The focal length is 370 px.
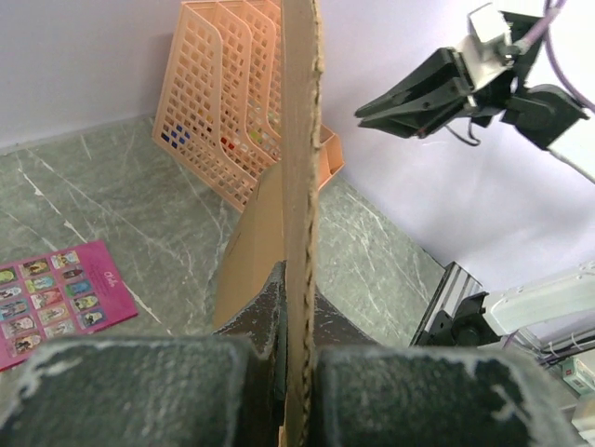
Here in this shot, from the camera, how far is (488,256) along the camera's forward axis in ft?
2.90

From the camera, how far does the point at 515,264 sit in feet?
2.81

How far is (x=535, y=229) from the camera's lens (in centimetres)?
79.8

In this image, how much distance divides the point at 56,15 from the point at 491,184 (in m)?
0.85

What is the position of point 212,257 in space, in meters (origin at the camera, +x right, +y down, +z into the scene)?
(-0.143, 0.053, 0.621)

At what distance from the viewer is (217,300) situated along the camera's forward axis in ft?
1.83

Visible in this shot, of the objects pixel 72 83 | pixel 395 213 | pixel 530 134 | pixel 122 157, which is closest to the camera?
pixel 530 134

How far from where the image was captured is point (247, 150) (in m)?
0.73

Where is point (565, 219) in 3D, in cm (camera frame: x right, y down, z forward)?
(56.7, -1.4, 75.9)

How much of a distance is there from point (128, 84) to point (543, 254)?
37.19 inches

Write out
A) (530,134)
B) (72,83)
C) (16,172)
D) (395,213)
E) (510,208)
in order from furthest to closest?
(395,213) > (510,208) > (72,83) > (16,172) > (530,134)

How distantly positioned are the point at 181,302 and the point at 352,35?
2.270ft

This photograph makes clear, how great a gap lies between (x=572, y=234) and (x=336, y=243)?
0.50 metres

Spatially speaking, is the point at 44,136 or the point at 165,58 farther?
the point at 165,58

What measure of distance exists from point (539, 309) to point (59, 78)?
0.83 metres

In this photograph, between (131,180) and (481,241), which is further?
(481,241)

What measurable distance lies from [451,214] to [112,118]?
784 mm

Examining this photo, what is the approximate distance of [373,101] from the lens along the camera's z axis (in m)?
0.45

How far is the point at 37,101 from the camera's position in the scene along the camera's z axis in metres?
0.57

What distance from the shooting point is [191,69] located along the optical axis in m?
0.60

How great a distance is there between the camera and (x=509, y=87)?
1.460ft

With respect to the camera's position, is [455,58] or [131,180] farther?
[131,180]

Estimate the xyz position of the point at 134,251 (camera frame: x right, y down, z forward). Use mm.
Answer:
(-252, 40, 563)
